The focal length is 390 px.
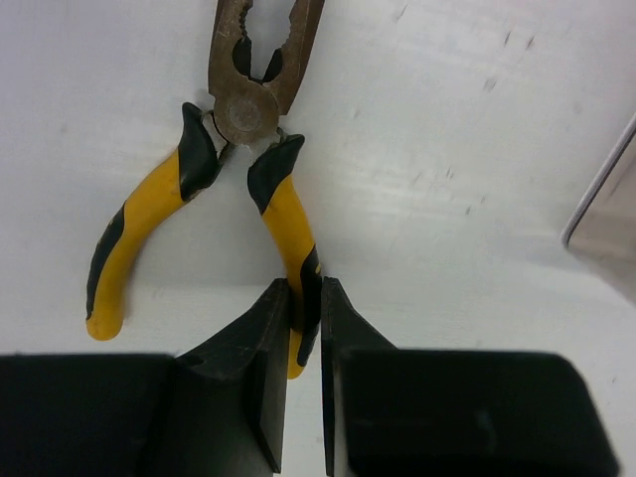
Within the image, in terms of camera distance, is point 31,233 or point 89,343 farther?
point 89,343

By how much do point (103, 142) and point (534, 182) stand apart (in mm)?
148

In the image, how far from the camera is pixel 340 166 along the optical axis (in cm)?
13.2

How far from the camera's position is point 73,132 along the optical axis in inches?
4.67

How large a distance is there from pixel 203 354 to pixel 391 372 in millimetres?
54

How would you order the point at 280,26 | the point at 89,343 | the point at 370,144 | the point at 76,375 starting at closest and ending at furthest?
the point at 76,375 → the point at 280,26 → the point at 370,144 → the point at 89,343

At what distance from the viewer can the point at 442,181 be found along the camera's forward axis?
0.451ft

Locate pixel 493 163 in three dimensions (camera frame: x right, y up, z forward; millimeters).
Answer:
(61, 28, 136)

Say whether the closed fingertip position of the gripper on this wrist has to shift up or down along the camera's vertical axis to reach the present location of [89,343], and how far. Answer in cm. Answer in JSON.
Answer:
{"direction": "down", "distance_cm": 2.4}

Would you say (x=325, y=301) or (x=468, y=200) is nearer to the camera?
(x=325, y=301)

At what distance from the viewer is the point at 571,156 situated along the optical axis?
0.137 metres

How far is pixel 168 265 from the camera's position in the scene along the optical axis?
0.471ft

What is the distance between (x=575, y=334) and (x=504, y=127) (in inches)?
4.37

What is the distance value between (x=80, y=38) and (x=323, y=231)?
93 millimetres

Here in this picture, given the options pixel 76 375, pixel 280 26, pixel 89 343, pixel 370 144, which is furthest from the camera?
pixel 89 343

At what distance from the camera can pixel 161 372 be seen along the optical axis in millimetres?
37

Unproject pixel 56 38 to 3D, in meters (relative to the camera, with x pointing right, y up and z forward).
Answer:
(-0.074, 0.057, 0.107)

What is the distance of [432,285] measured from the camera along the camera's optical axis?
0.521ft

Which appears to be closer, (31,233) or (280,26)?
(280,26)

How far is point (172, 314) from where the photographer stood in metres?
0.154

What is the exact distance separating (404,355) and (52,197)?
137 mm

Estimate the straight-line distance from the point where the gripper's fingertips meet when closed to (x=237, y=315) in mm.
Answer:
31

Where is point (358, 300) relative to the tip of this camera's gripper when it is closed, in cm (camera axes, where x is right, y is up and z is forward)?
(2.1, -0.7, 0.9)

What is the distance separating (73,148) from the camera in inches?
4.76

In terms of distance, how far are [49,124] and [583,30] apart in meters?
0.167

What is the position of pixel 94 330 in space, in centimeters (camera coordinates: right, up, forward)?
(-8.7, -3.3, 14.8)

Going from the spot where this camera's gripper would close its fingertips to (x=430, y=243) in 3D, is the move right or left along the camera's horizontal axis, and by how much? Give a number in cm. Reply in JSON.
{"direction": "right", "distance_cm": 4.8}
